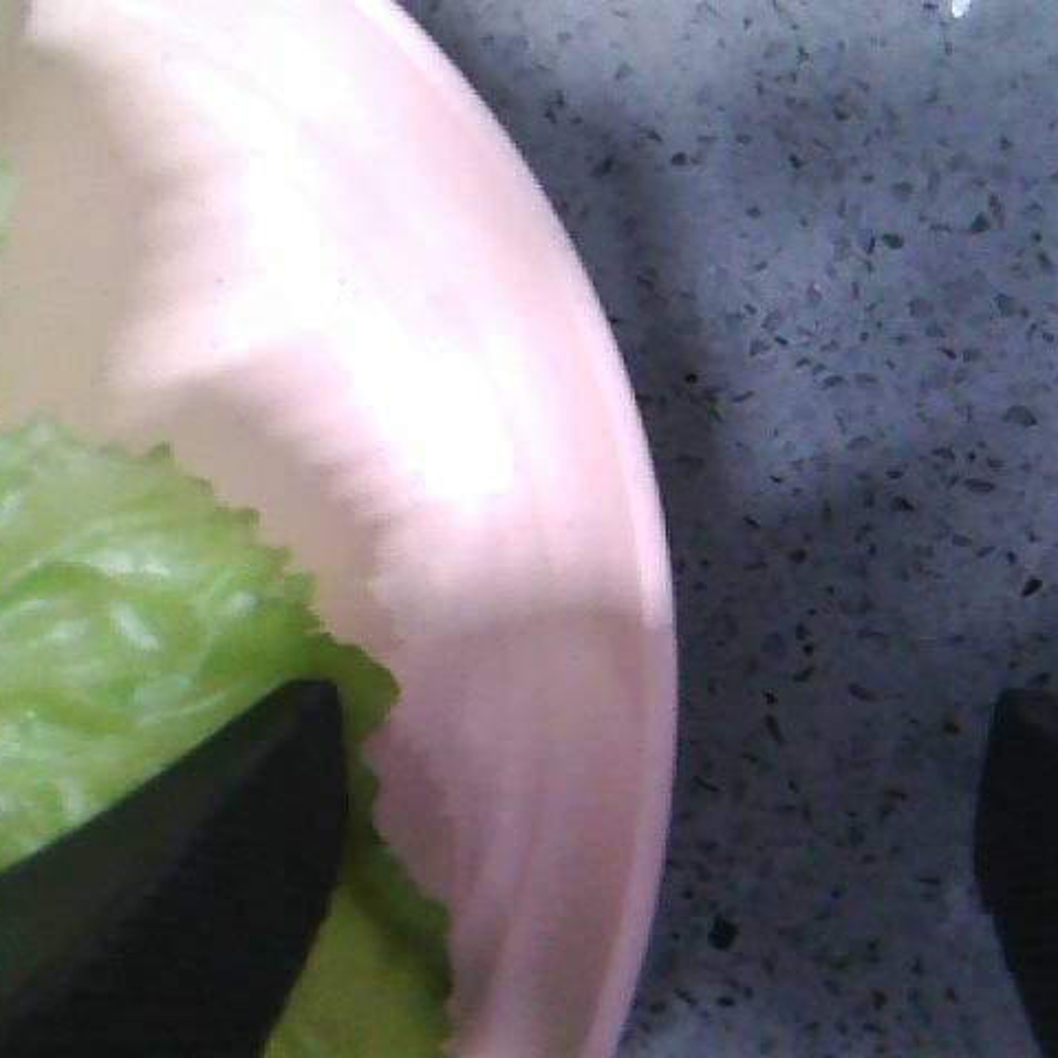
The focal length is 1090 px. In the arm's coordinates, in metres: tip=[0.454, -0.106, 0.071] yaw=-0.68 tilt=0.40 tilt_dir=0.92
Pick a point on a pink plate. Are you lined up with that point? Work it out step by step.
Pink plate: at (287, 263)
Where the gripper would land: (674, 768)
Gap right in the picture ≈ -0.048 m
Gap up in the picture ≈ 0.058 m
Picture right, in the arm's axes = (cos(yaw), sin(yaw)) = (cos(-0.68), sin(-0.68)) = (0.778, -0.629)
Picture up, in the arm's axes = (-sin(yaw), cos(yaw)) = (0.629, 0.778)
Move = gap right × picture right + gap up × picture up = -0.048 × (0.778, -0.629) + 0.058 × (0.629, 0.778) = (-0.001, 0.075) m
Goal = tip + move = (0.454, -0.106) + (-0.001, 0.075) = (0.453, -0.031) m
Length of the move = √((-0.001)² + 0.075²) = 0.075 m
Lined up (within 0.02 m)? 0.075 ≥ 0.02, so no
